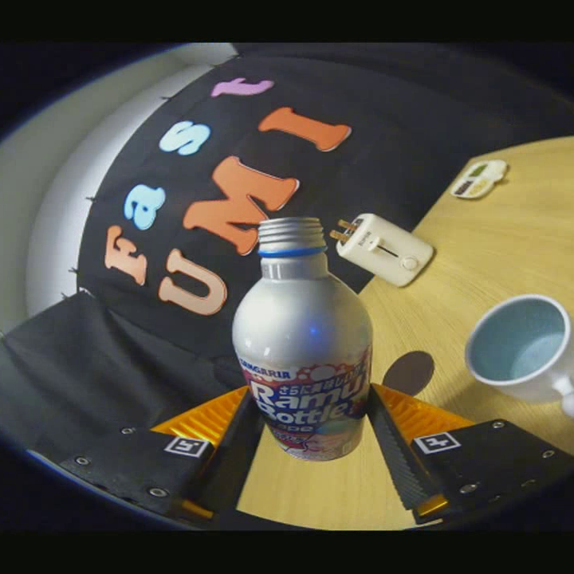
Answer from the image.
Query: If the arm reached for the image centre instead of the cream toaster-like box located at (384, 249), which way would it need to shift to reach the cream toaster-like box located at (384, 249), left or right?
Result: right
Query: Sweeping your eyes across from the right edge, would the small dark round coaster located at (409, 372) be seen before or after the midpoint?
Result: before
